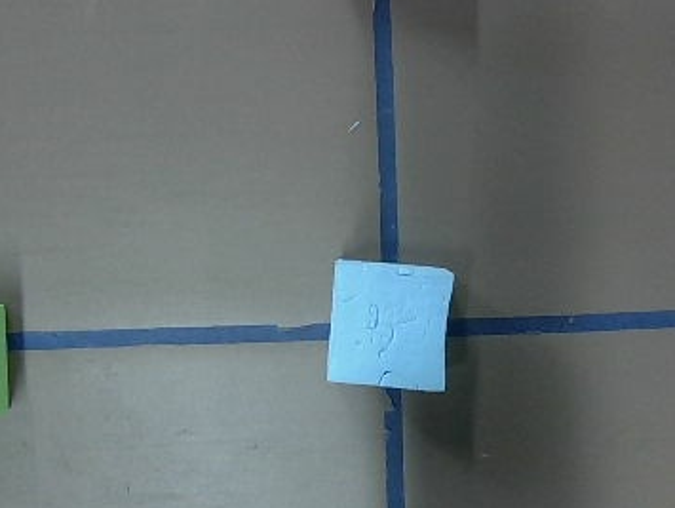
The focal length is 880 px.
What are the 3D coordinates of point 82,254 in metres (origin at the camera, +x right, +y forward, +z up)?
(-0.144, 0.504, 0.000)

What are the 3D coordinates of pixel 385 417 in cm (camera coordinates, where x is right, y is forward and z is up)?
(2.7, 50.3, -9.4)

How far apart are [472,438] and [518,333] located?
0.216ft

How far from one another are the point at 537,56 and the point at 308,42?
0.128m

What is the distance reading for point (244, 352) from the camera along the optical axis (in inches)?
19.85

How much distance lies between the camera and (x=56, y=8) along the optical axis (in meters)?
0.497

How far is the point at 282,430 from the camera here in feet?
1.658

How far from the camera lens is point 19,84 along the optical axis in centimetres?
50.0

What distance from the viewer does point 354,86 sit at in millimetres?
494

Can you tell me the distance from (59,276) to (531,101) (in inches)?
11.19

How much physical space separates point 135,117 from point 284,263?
4.59 inches

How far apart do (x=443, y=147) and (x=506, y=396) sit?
0.147 metres

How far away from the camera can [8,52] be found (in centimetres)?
50.0

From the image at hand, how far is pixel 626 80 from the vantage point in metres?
0.489

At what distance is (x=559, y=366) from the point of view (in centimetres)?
49.8

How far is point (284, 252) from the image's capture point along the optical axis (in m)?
0.501

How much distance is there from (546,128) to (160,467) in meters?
0.293

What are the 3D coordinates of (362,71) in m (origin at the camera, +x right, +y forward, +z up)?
(0.014, 0.494, 0.102)
